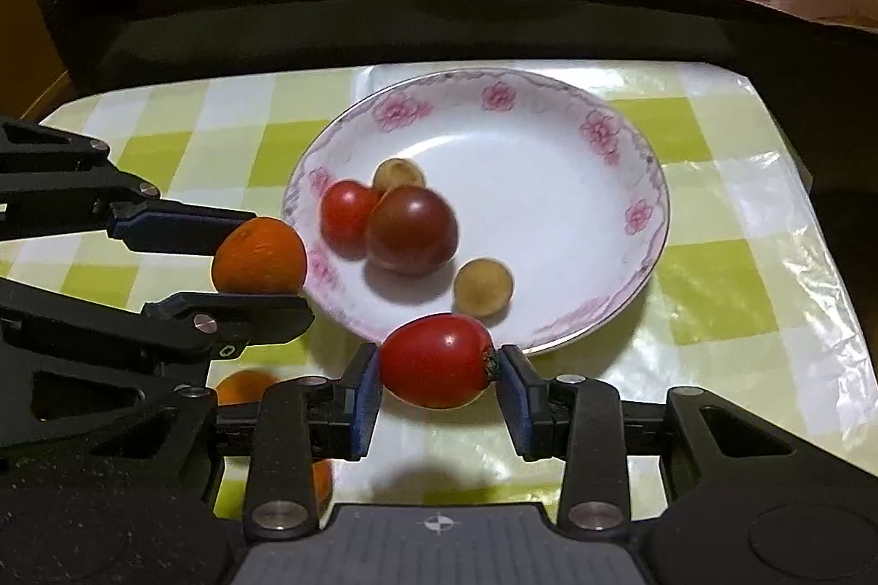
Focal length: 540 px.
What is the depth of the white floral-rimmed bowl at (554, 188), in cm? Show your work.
Real span ≈ 18.1 cm
Opposite edges: (285, 194), (668, 222)
Apparent span = √((668 − 285)² + (222 − 194)²) = 384 px
Depth = focal length × real span ÷ apparent span = 540 × 18.1 ÷ 384 = 25.5 cm
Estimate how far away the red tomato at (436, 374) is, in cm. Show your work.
Real span ≈ 2.6 cm
Opposite edges: (436, 315), (436, 408)
Apparent span = 408 − 315 = 93 px
Depth = focal length × real span ÷ apparent span = 540 × 2.6 ÷ 93 = 15.1 cm
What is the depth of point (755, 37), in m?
0.31
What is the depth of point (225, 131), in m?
0.34
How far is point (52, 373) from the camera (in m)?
0.09
